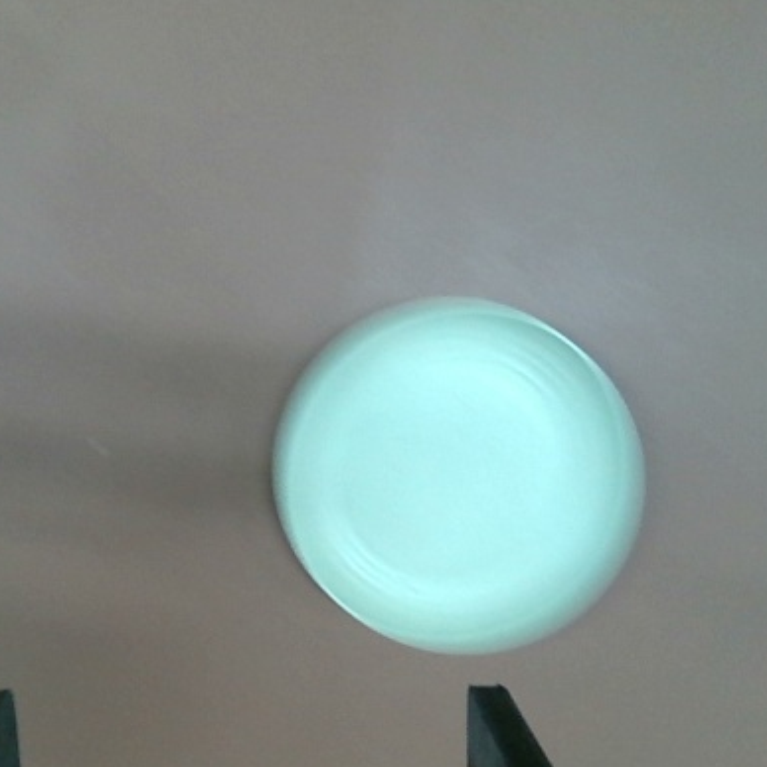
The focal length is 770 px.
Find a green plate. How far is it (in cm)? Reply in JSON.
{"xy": [461, 463], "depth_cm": 50.3}
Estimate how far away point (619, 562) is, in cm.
50.5
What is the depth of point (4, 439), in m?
0.534
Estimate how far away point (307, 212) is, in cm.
49.4
